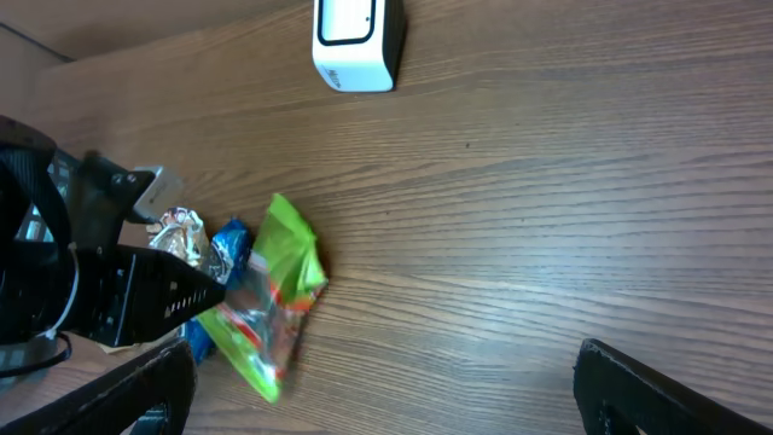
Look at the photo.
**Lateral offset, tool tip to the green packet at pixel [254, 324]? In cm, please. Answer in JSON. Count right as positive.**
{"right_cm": -14.0}

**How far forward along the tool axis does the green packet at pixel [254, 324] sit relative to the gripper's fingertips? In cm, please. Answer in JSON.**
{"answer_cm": 26.0}

